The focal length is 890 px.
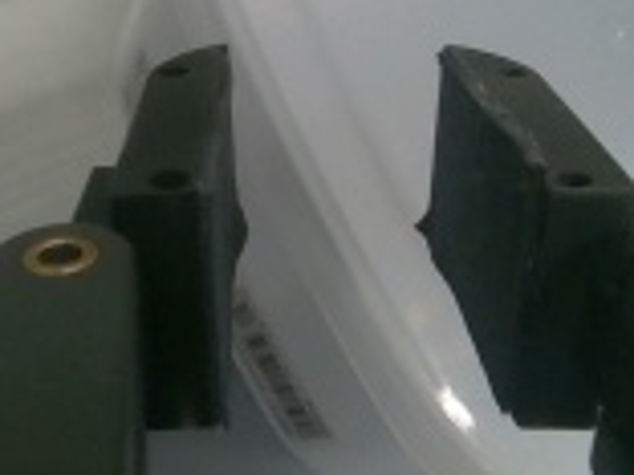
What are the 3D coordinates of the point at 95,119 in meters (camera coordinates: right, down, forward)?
(-0.048, -0.026, 0.188)

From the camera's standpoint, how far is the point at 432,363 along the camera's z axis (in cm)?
11.8

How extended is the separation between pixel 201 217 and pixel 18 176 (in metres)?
0.107

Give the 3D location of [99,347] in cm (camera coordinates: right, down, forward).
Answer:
(-1.6, 0.8, 6.5)

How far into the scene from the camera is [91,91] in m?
0.192

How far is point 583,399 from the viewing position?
89mm

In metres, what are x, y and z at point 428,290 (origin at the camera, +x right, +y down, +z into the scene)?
(0.015, 0.007, 0.124)

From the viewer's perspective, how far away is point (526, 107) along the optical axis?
0.308ft

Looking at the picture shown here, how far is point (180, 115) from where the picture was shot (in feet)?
0.310

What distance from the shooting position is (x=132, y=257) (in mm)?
77

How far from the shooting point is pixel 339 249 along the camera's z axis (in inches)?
4.84

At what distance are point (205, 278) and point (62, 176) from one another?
10.5 centimetres

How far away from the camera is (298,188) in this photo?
0.127 metres

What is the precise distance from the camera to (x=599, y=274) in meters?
0.081
